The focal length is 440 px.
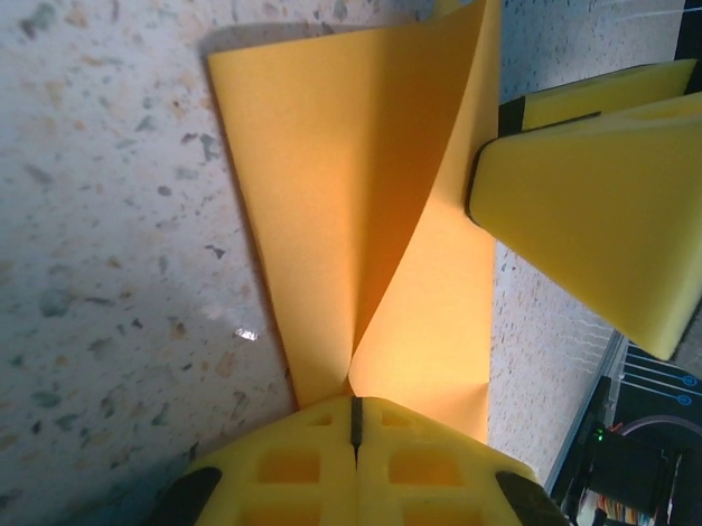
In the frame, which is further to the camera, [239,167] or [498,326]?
[498,326]

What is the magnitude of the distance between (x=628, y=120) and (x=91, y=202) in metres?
0.08

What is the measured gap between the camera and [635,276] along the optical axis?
63 mm

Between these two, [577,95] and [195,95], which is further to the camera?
[577,95]

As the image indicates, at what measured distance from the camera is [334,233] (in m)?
0.08

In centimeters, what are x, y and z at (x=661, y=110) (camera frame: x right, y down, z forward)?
(5.0, -2.5, 7.0)

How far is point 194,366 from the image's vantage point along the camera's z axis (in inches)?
2.61

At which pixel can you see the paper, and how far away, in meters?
(329, 185), 0.076 meters

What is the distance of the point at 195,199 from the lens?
0.201 feet

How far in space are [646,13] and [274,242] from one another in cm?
35.8

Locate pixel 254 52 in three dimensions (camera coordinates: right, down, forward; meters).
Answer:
(-0.014, -0.030, 0.062)

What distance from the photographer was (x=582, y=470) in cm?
41.0

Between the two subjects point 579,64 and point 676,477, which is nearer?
point 579,64

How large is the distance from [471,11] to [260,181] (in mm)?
56

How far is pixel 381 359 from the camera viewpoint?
0.310 ft

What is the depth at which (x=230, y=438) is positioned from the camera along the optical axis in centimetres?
7.5

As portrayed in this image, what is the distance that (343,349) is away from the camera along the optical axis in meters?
0.09

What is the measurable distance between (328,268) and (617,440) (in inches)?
18.25
